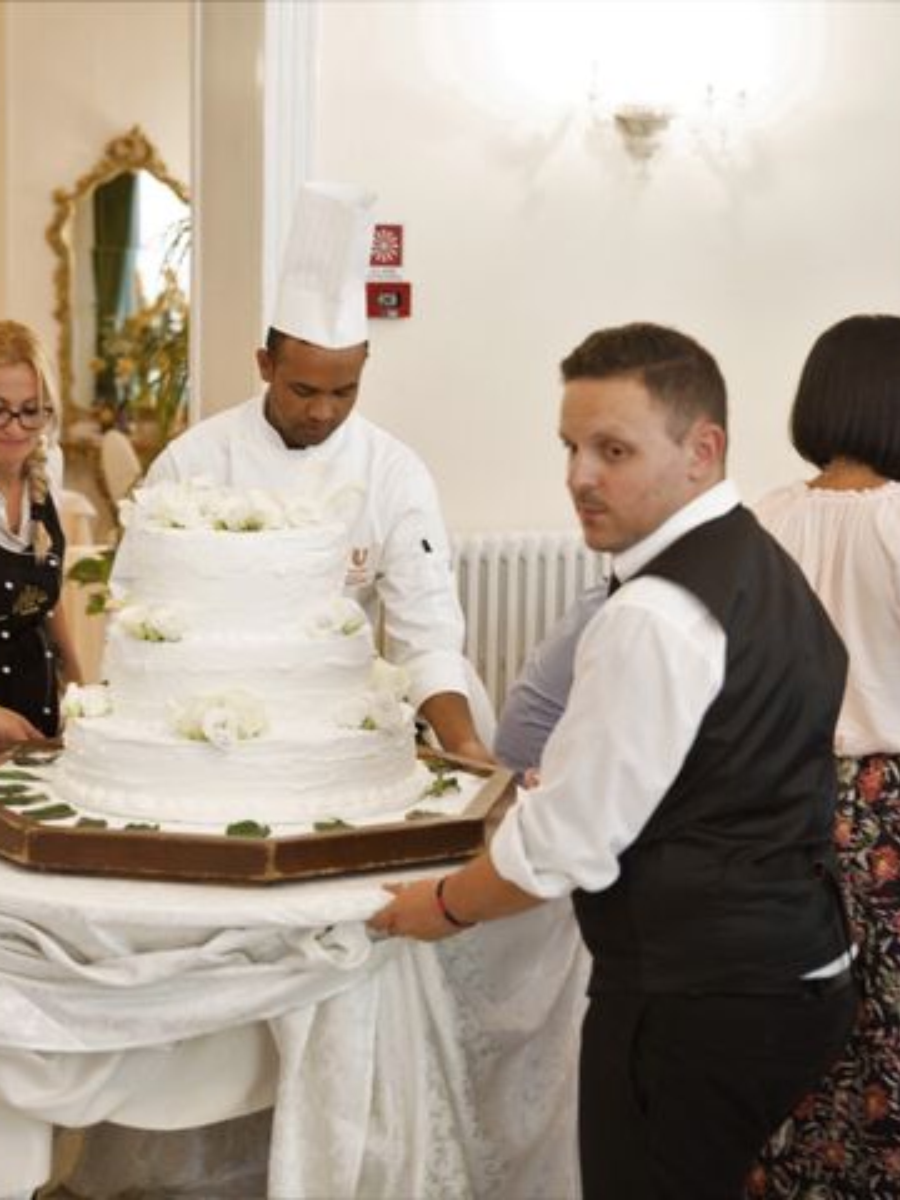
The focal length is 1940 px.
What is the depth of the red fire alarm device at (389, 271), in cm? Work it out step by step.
Edges: (389, 222), (389, 320)
Real size ≈ 27.7 cm
Size in pixels = 320 - 222 = 98 px
Depth = focal length * real size / size in pixels = 1940 * 27.7 / 98 = 548.3 cm
